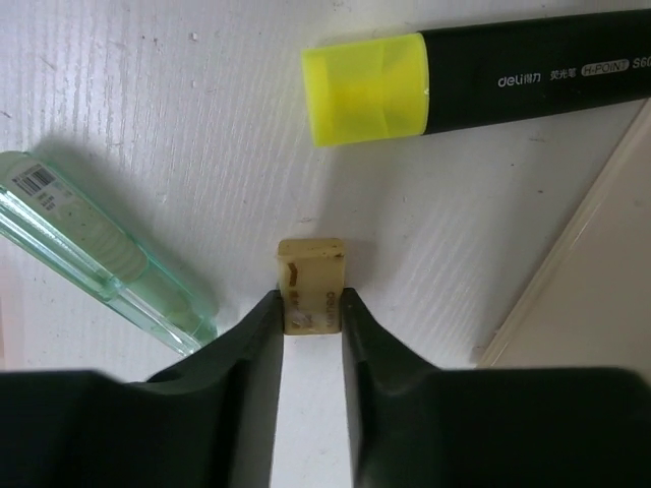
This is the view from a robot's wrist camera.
[INFO] the small cream eraser-like block at (310, 263) width: 0.9 in.
[INFO] the small cream eraser-like block at (310, 263) depth estimate: 5.3 in.
[INFO] the green pen at (48, 218) depth: 4.4 in.
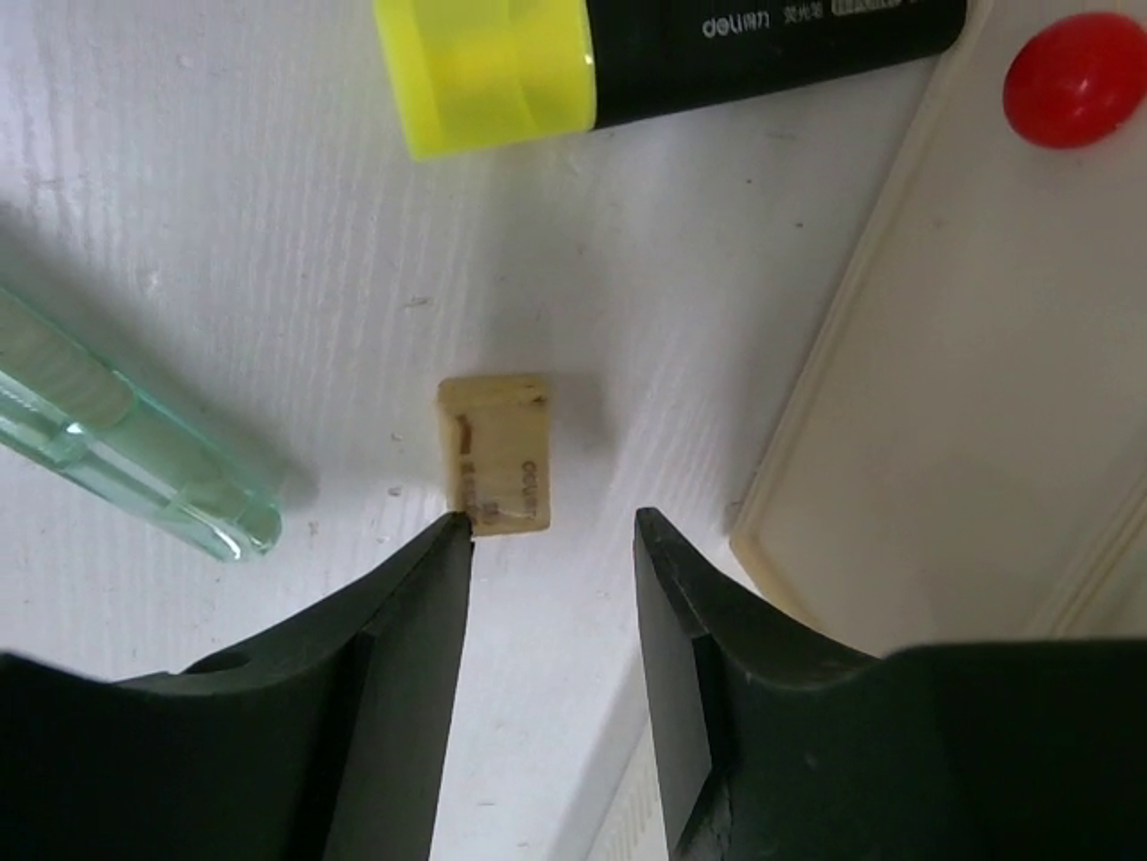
[INFO] the green pen at (74, 413) depth estimate: 4.6 in.
[INFO] the small cream eraser-like block at (491, 417) depth: 5.7 in.
